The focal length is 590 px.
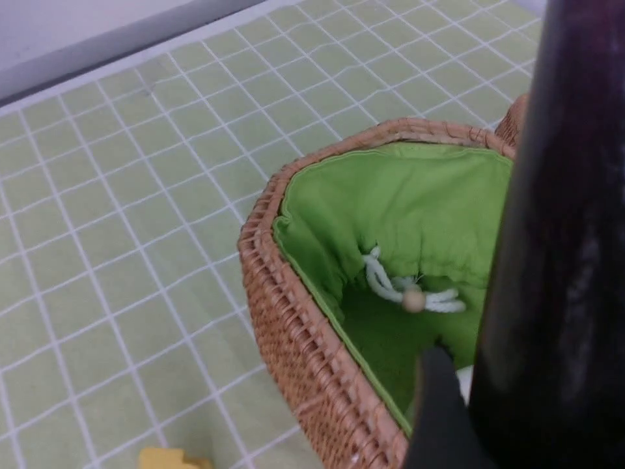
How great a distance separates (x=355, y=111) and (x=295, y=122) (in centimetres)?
5.8

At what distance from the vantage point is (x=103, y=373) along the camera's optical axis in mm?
401

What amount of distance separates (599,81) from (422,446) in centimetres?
5.6

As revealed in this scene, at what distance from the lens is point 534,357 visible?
8.5 cm

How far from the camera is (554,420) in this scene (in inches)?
3.30

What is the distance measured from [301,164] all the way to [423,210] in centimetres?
8.3

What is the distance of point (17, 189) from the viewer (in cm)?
53.1

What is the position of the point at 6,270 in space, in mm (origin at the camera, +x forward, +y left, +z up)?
(469, 239, -28)

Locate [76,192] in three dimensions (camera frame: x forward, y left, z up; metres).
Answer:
(0.522, 0.206, 0.037)

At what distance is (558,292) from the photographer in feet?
0.270

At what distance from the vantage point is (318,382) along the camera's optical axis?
0.258 meters

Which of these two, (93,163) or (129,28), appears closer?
(93,163)

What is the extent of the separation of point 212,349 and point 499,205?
0.211 meters

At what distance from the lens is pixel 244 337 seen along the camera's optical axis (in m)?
0.410

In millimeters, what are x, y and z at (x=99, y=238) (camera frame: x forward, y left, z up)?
(484, 172, -3)

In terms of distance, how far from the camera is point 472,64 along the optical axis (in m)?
0.594

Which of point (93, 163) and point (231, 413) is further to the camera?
point (93, 163)

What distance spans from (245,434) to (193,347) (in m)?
0.075

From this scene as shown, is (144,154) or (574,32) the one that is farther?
(144,154)

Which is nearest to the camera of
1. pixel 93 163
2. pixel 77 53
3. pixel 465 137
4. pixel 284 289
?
pixel 284 289

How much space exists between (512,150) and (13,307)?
1.204ft

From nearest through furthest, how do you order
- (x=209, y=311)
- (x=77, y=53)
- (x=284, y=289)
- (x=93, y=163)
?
(x=284, y=289) → (x=209, y=311) → (x=93, y=163) → (x=77, y=53)

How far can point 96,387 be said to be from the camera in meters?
0.394
